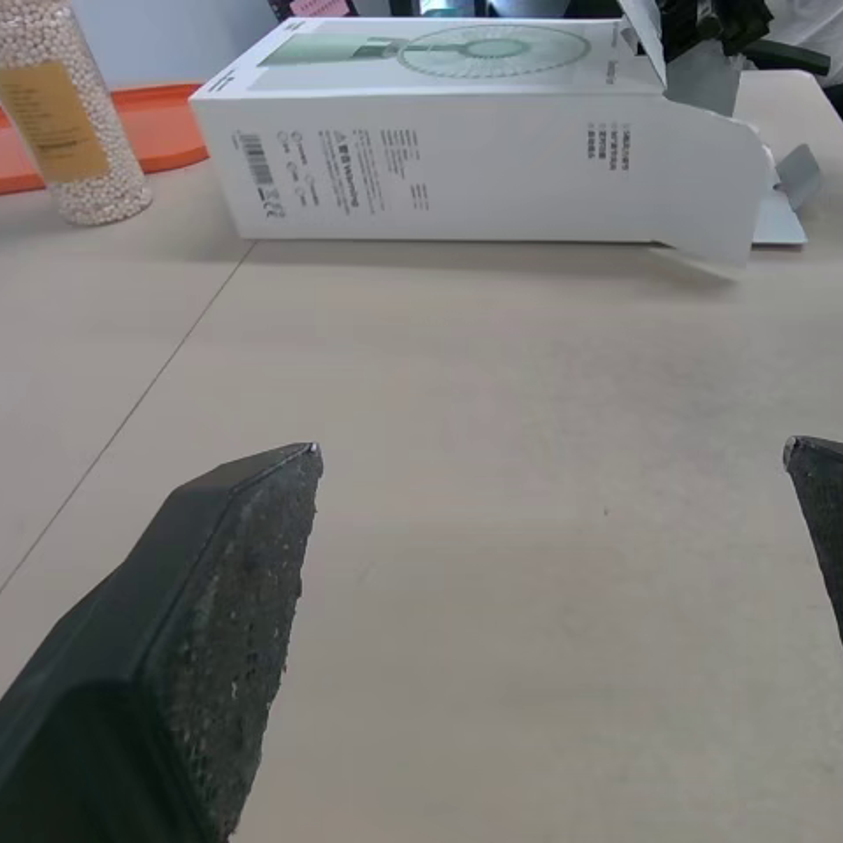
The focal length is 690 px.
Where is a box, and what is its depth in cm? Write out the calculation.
Position in the image: (436, 134)
Edge pixels: (191, 104), (761, 137)
Apparent span = √((761 − 191)² + (137 − 104)²) = 571 px
Physical span ≈ 30.9 cm
Distance from the camera = focal length × physical span / apparent span = 690 × 30.9 / 571 = 37.3 cm
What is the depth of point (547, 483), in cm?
27.2
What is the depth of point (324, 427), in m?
0.305
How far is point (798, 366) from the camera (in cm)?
32.4
